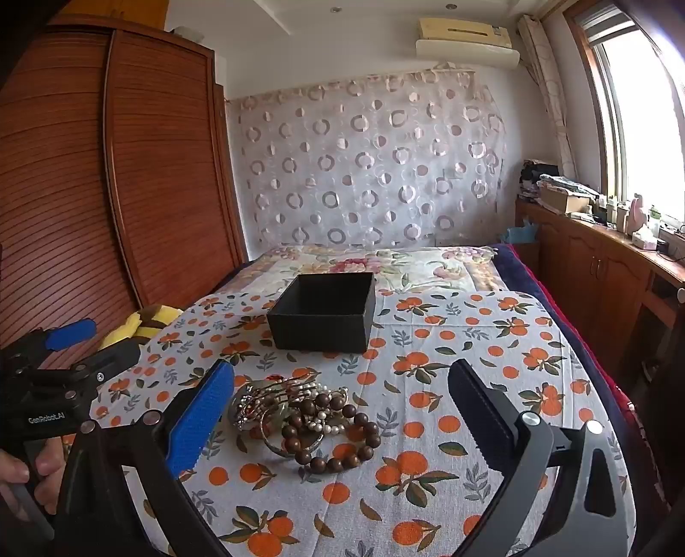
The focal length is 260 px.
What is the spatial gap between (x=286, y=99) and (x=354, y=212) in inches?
47.00

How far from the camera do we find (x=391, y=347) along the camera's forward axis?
326 millimetres

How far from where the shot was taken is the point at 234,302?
0.50 metres

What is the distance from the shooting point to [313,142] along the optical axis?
1.94m

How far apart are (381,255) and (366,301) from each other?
3.666 ft

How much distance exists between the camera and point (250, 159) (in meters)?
2.08

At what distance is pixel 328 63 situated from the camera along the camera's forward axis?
5.280 ft

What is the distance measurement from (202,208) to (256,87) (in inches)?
61.04

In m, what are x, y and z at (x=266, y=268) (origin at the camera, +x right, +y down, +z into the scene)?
(-0.397, -0.111, 1.345)

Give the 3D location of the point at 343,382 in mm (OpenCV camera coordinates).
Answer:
(3, 104, 281)

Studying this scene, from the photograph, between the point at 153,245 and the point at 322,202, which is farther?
the point at 322,202

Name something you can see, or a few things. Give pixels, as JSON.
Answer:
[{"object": "brown wooden bead bracelet", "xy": [338, 441]}, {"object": "wooden cabinet", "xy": [600, 274]}, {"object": "wooden wardrobe", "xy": [86, 180]}]

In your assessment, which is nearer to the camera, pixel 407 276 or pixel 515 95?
pixel 407 276

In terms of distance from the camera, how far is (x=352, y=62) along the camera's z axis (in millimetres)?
1578

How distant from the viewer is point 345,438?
0.704ft

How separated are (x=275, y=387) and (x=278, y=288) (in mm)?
913

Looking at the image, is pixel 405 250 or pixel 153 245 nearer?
pixel 153 245

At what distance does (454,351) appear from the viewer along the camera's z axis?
298 millimetres
